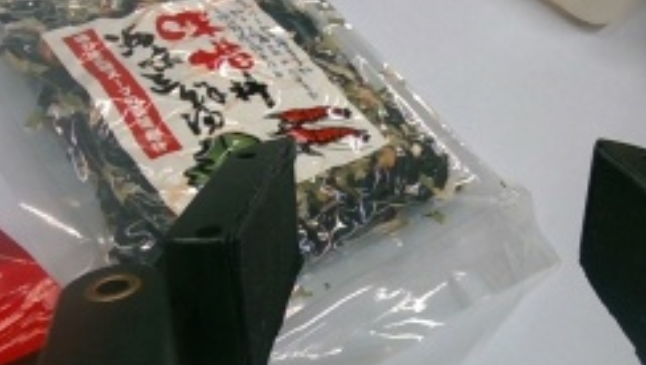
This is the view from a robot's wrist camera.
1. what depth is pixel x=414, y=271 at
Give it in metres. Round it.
0.22 metres
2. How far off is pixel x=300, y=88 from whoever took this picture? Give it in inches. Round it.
11 inches
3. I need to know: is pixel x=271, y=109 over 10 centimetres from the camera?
Yep
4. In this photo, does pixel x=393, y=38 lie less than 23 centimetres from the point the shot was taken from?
Nope
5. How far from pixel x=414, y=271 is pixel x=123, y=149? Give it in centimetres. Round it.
12 centimetres
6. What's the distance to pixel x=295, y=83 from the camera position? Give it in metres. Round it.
0.27 metres
